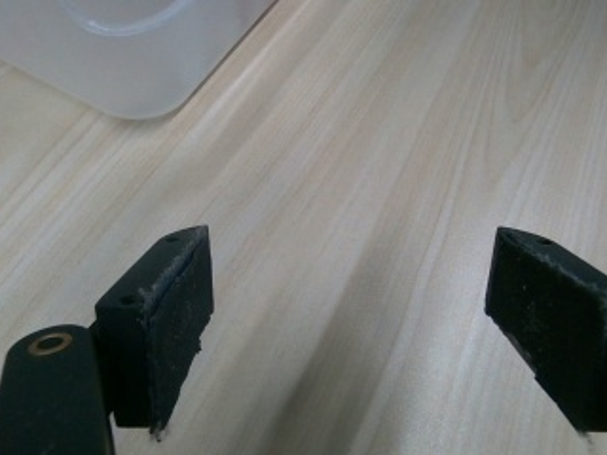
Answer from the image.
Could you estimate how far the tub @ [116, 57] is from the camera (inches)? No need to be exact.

5 in

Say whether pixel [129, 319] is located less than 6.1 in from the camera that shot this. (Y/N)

Y

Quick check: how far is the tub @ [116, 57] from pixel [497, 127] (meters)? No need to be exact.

0.16 m

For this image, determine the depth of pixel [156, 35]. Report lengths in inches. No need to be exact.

5 in

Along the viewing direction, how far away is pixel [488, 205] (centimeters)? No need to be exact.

17 cm

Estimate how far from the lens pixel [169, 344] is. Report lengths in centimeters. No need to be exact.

7 cm

